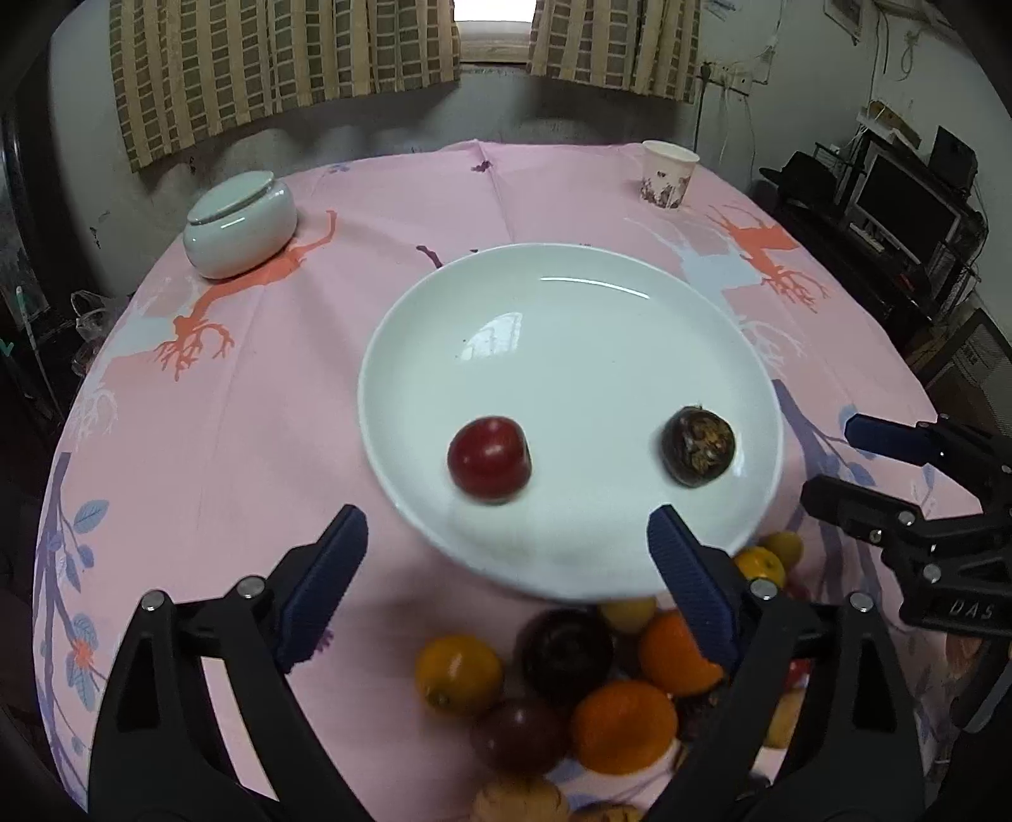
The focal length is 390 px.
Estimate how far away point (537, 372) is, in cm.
24.8
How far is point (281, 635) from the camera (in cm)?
5.8
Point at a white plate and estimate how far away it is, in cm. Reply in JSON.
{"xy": [569, 329], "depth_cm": 27.2}
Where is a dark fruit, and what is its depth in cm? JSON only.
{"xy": [697, 446], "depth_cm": 18.7}
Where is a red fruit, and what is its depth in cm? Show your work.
Location: (488, 460)
Opposite edges: (489, 417), (489, 503)
Size in the image = 503 - 417 = 86 px
True size ≈ 4.1 cm
Depth = focal length · true size / size in the image = 390 · 4.1 / 86 = 18.6 cm
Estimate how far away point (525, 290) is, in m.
0.282
